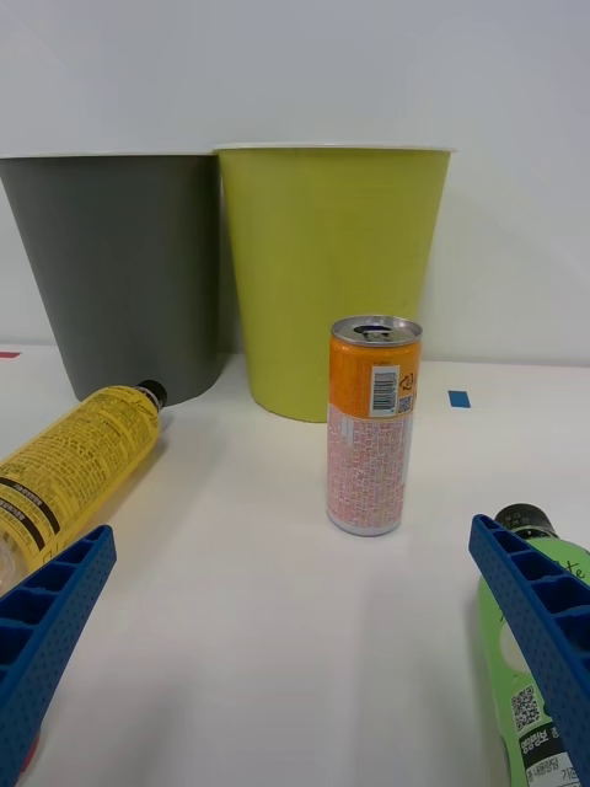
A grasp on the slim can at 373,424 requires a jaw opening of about 49 mm.
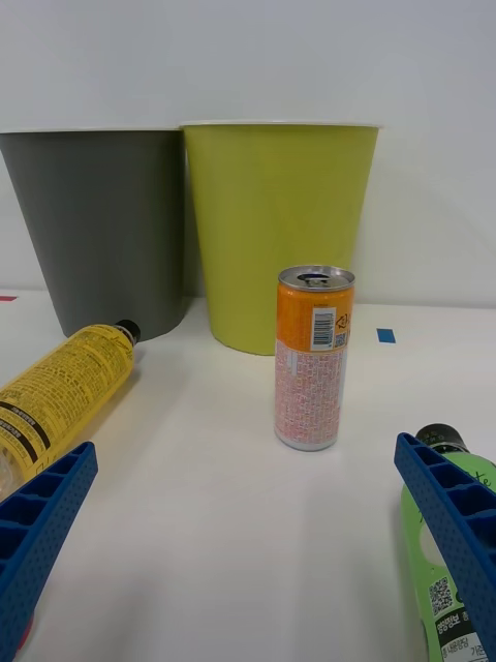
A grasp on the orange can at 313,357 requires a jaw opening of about 49 mm.
